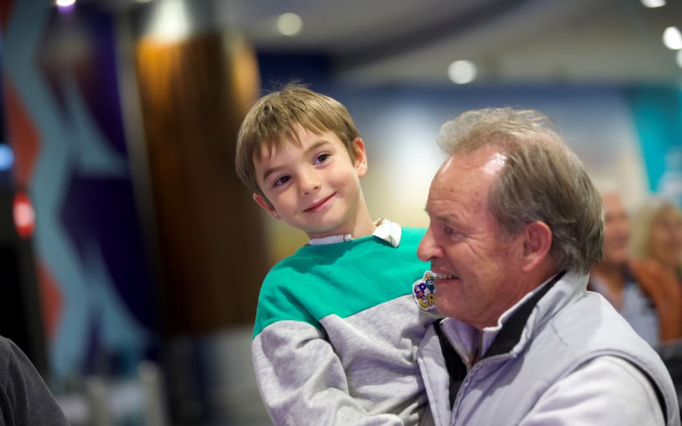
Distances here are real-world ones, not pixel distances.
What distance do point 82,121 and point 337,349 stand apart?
17.2 ft

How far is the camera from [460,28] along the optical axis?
18.0 ft

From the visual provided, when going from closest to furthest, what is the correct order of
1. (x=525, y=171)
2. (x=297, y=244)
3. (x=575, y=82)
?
(x=525, y=171), (x=297, y=244), (x=575, y=82)

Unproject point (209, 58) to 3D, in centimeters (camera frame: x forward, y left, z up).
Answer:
(603, 104, 123)

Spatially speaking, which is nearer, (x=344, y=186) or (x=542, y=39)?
(x=344, y=186)

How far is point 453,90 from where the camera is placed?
5375 millimetres

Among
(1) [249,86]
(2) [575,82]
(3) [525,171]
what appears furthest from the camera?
(1) [249,86]

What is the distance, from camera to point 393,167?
534cm

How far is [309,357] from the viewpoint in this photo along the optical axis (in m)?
1.32

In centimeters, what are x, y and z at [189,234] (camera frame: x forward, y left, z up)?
(616, 122, -17)

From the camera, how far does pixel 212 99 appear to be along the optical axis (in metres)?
6.00

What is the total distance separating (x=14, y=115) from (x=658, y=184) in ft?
14.9

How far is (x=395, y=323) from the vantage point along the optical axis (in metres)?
1.42

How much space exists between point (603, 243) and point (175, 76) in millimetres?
5176

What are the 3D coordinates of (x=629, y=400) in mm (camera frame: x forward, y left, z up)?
(1178, -446, -290)

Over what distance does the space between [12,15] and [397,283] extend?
5287 millimetres

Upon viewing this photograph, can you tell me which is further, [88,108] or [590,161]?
[88,108]

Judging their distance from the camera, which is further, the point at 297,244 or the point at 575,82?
the point at 575,82

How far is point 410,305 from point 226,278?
476 centimetres

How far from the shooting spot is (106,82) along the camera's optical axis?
20.7 ft

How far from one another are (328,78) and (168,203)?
5.52ft

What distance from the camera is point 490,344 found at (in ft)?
4.40

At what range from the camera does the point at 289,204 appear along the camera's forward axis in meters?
1.45
